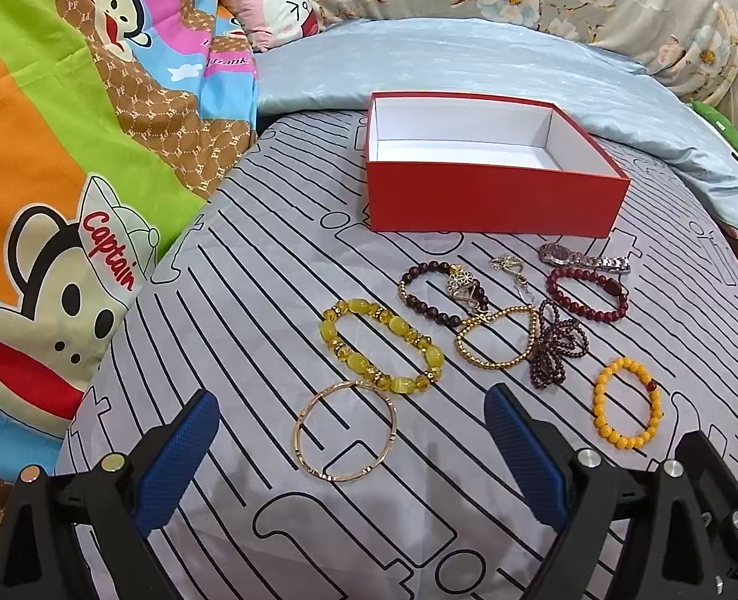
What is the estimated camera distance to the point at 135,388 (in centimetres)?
19.5

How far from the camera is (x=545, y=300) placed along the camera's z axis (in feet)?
0.72

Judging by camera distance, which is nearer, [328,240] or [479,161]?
[328,240]

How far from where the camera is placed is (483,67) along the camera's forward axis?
524 mm

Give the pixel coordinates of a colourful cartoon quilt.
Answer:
(15, 152)

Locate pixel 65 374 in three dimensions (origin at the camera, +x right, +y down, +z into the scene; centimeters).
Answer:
(-23.7, 6.2, 18.6)

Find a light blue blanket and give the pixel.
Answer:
(461, 63)

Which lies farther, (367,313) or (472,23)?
(472,23)

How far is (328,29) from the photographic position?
2.946ft

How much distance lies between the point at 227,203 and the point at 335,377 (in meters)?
0.22

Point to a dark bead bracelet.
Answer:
(438, 291)

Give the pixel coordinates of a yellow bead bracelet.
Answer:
(383,347)

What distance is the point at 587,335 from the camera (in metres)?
0.21

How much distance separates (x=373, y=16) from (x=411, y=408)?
1260 mm

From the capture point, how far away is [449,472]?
16.3cm

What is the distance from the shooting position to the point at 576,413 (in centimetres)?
17.6

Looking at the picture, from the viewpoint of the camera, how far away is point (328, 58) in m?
0.58

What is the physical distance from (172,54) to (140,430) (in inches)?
23.58

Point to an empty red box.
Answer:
(494,202)

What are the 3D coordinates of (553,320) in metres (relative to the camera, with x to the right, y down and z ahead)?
(0.132, 0.015, 0.219)

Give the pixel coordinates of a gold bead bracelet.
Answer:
[497, 338]

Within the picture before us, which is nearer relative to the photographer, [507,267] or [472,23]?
[507,267]

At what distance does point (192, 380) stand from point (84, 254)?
0.484 feet
